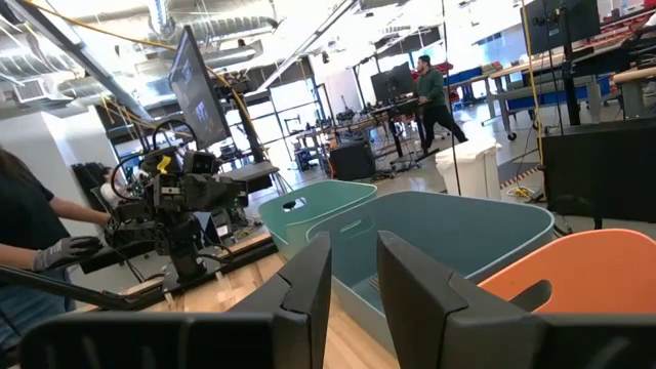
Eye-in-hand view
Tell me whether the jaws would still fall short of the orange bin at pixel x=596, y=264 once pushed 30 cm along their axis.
No
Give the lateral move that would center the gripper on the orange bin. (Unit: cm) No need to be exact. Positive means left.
-20
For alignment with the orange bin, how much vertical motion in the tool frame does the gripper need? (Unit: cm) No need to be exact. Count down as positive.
9
